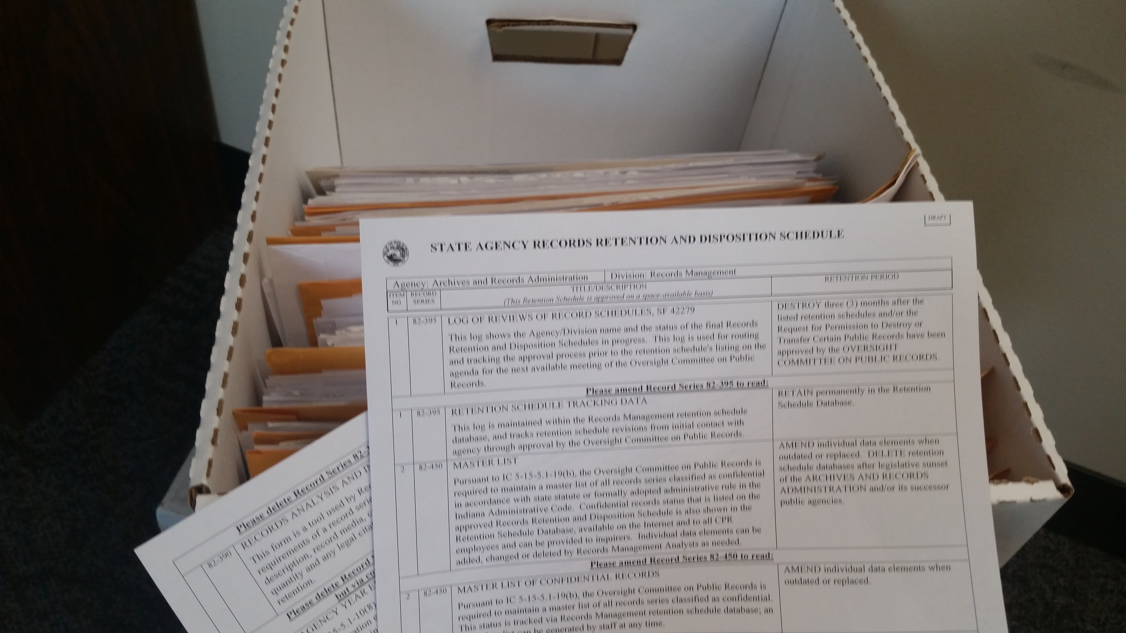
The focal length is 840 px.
Estimate the physical length of the box handle cutout from the picture. [centimetres] Tell me briefly. Answer: close to 8.5 centimeters
